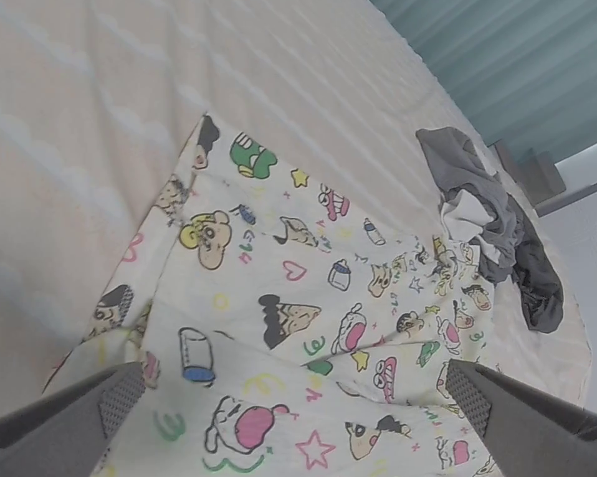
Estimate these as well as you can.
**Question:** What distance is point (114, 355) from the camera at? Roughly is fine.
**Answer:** Roughly 0.16 metres.

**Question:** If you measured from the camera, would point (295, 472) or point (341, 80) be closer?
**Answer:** Point (295, 472) sits closer.

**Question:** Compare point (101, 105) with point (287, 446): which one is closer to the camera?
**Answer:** Point (287, 446) is closer.

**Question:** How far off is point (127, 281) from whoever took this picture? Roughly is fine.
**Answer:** The camera is 0.18 metres from point (127, 281).

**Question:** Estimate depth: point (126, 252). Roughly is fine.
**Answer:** 0.19 metres.

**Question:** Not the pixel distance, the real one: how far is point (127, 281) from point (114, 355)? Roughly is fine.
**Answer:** About 0.04 metres.

